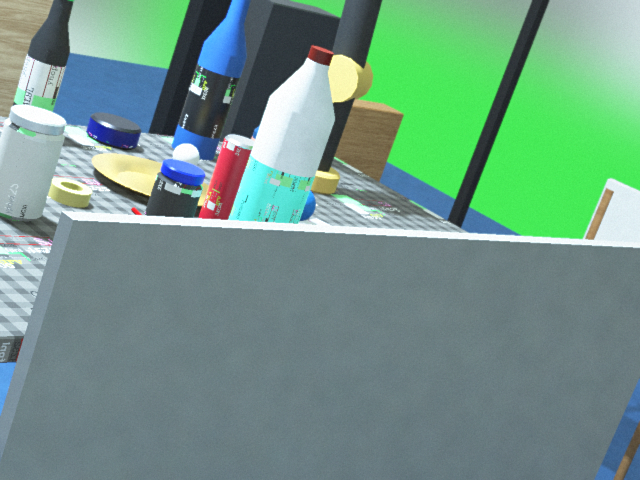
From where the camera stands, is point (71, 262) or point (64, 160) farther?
point (64, 160)

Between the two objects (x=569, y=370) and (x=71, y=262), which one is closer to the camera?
(x=71, y=262)

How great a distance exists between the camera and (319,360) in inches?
60.10

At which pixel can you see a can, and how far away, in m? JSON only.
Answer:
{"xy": [226, 177], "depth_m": 1.822}

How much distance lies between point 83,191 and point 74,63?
550.2cm

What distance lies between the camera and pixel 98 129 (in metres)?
2.082

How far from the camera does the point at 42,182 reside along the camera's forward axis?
5.260 ft

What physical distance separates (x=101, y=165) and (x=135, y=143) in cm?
19.8

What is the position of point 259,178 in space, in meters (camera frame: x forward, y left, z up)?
(1.651, 0.077, 0.078)

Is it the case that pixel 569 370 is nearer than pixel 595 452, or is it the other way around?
pixel 569 370

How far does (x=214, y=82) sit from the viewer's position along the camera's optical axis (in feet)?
7.122

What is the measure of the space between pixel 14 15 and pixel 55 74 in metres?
1.747

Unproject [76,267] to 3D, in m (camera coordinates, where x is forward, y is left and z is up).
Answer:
(1.209, 0.226, -0.026)

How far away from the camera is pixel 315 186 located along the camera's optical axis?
2255 mm

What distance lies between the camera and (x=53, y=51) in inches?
76.91

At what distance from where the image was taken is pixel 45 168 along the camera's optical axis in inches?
62.87

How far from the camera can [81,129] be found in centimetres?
213.2

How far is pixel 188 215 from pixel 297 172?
157mm
